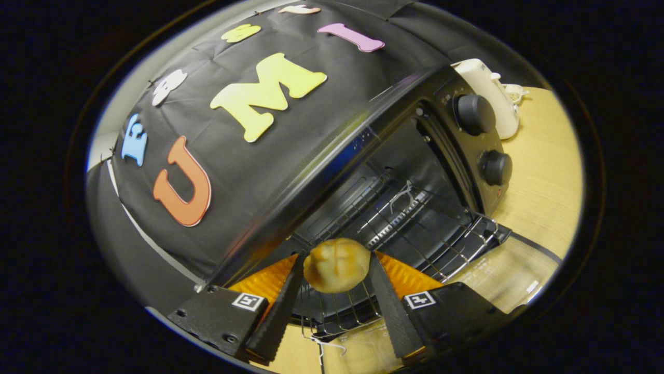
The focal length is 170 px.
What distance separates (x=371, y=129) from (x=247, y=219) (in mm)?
517

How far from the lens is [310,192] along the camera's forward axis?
3.34 inches

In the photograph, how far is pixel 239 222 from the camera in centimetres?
48.1

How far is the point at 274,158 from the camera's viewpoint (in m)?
0.460

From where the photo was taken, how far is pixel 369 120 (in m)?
0.077

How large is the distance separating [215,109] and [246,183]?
0.358 metres

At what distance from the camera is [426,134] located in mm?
98

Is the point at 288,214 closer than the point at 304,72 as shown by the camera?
Yes

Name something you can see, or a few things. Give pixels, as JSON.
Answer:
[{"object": "open toaster oven", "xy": [415, 156]}, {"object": "bun", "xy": [336, 265]}]

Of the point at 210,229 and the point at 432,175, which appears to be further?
the point at 210,229

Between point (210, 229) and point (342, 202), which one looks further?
point (210, 229)

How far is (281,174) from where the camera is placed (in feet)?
1.525

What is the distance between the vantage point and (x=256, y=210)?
477mm

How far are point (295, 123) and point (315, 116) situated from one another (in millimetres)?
62

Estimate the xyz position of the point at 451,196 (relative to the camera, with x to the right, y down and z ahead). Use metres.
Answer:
(0.129, 0.004, 0.158)

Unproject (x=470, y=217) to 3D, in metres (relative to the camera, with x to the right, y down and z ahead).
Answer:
(0.152, 0.031, 0.146)

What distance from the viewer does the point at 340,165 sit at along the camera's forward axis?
83 millimetres

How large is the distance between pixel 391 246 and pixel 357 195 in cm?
14.4
